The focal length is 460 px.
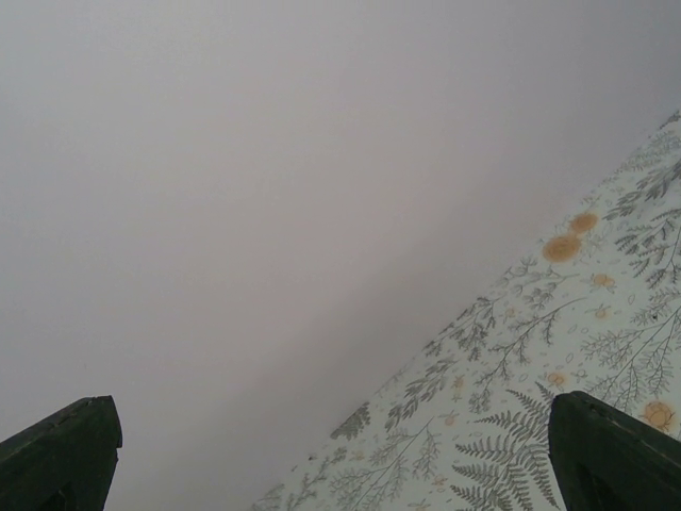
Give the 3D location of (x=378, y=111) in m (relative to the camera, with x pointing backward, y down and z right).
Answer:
(-0.421, -0.132, 0.034)

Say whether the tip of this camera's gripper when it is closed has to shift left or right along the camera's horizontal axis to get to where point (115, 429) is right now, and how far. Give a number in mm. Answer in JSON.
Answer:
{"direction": "left", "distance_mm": 45}

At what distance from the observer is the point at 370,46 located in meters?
0.397

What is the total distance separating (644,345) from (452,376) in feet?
0.578

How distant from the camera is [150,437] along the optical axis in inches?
17.77

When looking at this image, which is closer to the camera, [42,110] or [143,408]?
[42,110]

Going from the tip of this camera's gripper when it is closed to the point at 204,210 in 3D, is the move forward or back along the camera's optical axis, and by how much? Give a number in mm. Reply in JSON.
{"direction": "forward", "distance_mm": 299}

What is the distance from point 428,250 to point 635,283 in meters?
0.196

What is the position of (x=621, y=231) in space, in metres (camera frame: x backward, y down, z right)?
(-0.493, -0.025, 0.295)

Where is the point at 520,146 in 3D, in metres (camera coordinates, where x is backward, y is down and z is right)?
(-0.497, -0.116, 0.192)

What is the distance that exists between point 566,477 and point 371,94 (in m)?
0.374

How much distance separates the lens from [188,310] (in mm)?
421

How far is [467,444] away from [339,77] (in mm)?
352

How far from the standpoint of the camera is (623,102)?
0.529 m

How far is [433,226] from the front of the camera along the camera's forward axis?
491 mm

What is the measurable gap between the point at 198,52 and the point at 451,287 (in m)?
0.355

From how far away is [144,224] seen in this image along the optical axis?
0.378 metres

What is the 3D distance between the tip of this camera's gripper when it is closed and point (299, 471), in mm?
482

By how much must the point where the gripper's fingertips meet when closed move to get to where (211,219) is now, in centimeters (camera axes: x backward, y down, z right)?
(-30.3, -6.5, -11.1)

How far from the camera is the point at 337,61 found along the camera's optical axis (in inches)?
15.38

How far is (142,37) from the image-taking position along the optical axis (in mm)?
333

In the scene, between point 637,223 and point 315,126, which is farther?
point 637,223

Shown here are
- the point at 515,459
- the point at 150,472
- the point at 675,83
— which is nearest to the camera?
the point at 515,459

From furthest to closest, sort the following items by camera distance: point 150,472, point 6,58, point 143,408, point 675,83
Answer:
point 675,83 → point 150,472 → point 143,408 → point 6,58

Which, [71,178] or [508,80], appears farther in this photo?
[508,80]

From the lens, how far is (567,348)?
1.439ft

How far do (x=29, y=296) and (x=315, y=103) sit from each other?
287 millimetres
